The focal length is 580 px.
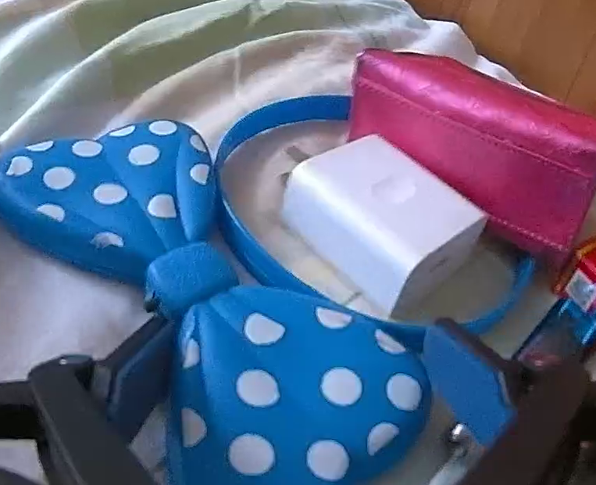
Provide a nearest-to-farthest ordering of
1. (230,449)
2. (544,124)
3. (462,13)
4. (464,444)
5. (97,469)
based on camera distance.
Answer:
(97,469), (230,449), (464,444), (544,124), (462,13)

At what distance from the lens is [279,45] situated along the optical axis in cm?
28.9

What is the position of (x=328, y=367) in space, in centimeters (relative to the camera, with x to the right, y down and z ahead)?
(0.7, 2.9, 13.2)

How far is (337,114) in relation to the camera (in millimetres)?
256

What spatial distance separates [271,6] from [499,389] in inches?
10.49

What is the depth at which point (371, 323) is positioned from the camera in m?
0.14

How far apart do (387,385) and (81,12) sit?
0.781ft

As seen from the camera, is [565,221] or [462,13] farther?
[462,13]

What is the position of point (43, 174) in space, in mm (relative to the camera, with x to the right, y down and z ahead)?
(-85, -22, 179)

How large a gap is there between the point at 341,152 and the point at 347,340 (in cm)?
8.5

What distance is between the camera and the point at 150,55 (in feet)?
0.82

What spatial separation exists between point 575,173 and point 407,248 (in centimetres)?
6.6

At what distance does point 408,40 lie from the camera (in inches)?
13.24

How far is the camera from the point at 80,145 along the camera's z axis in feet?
0.63

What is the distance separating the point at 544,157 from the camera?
18.5 centimetres

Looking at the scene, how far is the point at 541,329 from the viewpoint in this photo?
187 mm

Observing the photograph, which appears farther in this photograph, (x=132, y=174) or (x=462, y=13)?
(x=462, y=13)

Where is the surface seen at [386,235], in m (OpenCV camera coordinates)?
(0.027, -0.002, 0.177)

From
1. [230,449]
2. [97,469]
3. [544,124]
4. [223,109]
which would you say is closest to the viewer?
[97,469]

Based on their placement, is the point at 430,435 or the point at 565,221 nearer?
the point at 430,435

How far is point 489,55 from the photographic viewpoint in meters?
0.37

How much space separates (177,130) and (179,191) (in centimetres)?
3.3
